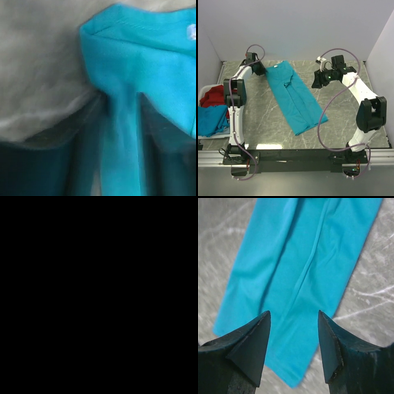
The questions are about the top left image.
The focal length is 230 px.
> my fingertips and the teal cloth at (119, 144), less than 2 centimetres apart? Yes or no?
no
